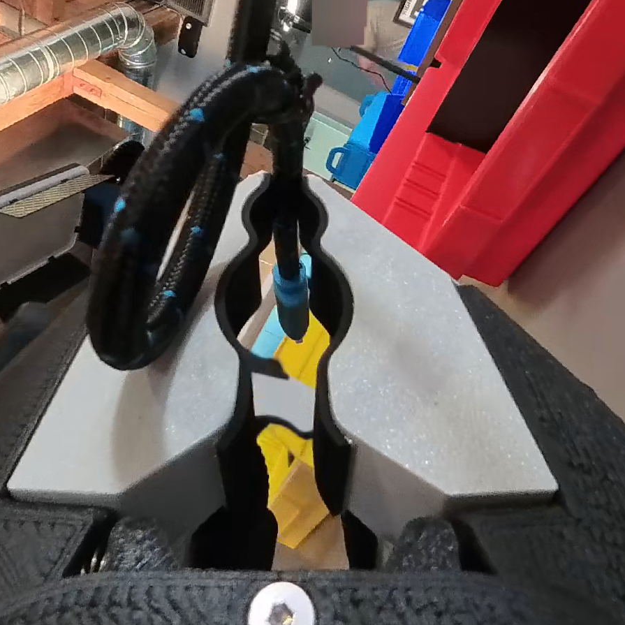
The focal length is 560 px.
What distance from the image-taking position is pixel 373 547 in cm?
26.4

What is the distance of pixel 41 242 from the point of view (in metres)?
1.081

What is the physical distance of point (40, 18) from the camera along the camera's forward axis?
3185 millimetres

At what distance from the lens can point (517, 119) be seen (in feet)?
0.793

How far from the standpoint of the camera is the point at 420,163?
393 mm

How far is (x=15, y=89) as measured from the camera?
2588 millimetres

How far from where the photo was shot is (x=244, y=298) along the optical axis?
105 mm

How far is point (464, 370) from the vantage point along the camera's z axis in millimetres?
83
